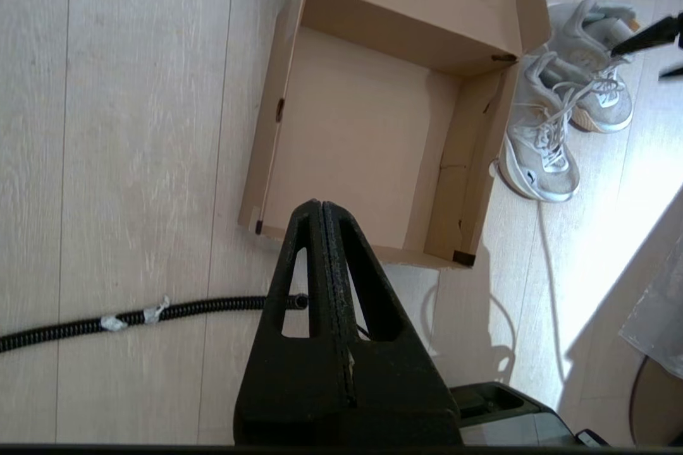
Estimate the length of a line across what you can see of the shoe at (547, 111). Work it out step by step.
Physical size ≈ 24.2 cm
Opposite edges: (534, 199), (556, 54)
Size in the image = √((556 − 534)² + (199 − 54)²) = 147 px
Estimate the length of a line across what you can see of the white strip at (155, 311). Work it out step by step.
Physical size ≈ 4.3 cm
Opposite edges: (144, 320), (170, 302)
Size in the image = √((170 − 144)² + (320 − 302)²) = 32 px
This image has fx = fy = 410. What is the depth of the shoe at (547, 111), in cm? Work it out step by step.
Distance = focal length × physical size / size in the image = 410 × 24.2 / 147 = 67.5 cm
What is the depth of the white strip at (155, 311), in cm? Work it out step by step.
Distance = focal length × physical size / size in the image = 410 × 4.3 / 32 = 55.1 cm
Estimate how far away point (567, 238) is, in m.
0.811
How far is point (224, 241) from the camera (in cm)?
62.3
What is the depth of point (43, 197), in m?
0.544
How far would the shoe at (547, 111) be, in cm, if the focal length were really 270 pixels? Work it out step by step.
Distance = focal length × physical size / size in the image = 270 × 24.2 / 147 = 44.4 cm
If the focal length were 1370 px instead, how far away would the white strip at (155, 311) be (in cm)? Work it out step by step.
Distance = focal length × physical size / size in the image = 1370 × 4.3 / 32 = 184.1 cm
